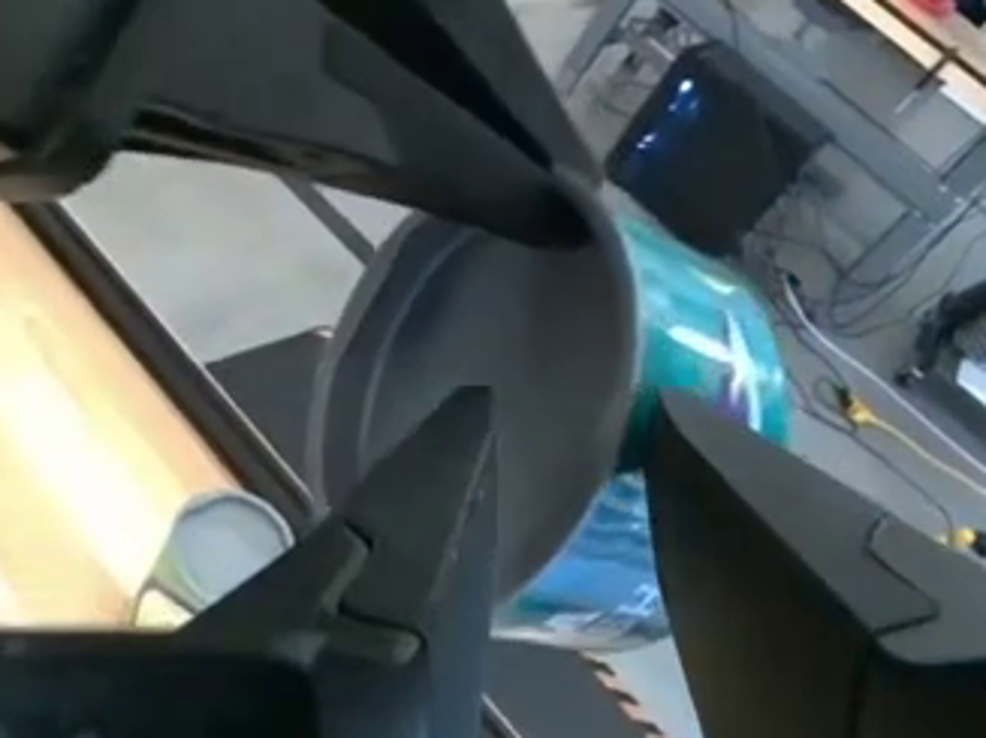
Operator: The teal can @ (616, 320), left or right of the fingertips, and how much?
Robot: right: 0.009 m
Operator: What's the distance to the teal can @ (616, 320) from the camera position?
Options: 0.125 m | 0.058 m | 0.027 m | 0.012 m
Robot: 0.125 m
